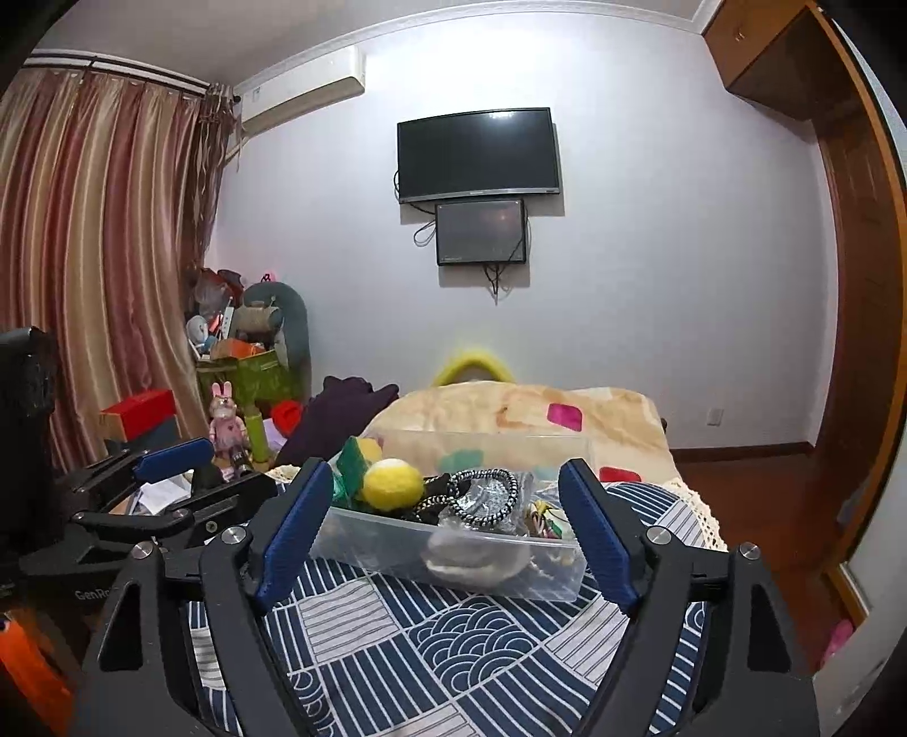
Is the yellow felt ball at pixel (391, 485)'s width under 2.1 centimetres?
No
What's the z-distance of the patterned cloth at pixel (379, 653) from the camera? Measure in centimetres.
Maybe 19.3 centimetres.
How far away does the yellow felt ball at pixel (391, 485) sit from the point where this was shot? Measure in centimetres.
It's roughly 25.8 centimetres from the lens.
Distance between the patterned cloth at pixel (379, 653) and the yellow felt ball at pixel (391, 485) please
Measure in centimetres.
Somewhere around 13.6 centimetres.
